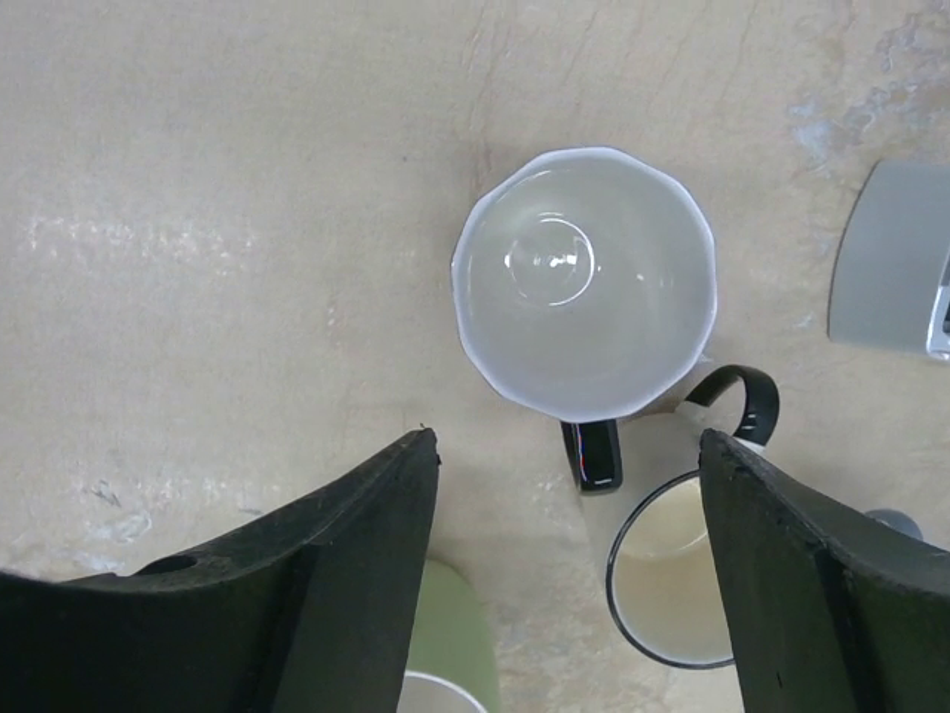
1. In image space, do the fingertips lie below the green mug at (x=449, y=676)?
No.
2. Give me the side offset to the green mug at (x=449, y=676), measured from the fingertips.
0.04 m left.
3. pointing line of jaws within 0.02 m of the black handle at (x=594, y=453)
No.
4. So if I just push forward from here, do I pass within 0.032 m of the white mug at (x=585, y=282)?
No.
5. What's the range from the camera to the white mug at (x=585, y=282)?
Around 0.31 m.
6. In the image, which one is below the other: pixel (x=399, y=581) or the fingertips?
Pixel (x=399, y=581).
